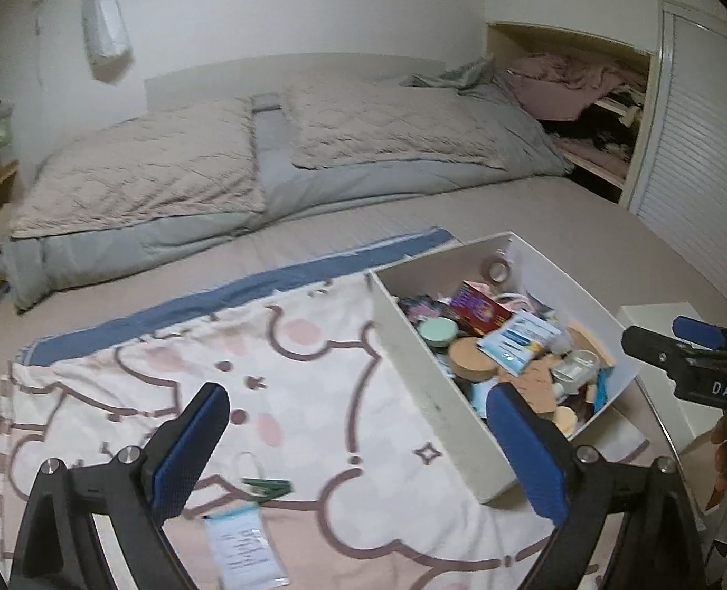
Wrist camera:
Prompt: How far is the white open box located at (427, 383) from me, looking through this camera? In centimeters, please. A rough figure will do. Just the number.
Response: 34

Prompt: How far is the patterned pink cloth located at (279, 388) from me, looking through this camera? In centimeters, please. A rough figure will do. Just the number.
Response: 40

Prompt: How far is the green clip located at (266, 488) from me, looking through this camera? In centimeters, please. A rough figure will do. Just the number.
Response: 30

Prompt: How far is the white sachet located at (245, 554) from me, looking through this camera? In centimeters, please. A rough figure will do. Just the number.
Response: 24

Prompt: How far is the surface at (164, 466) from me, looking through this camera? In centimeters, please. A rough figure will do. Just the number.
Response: 6

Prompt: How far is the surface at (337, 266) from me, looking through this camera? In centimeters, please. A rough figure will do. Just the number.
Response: 59

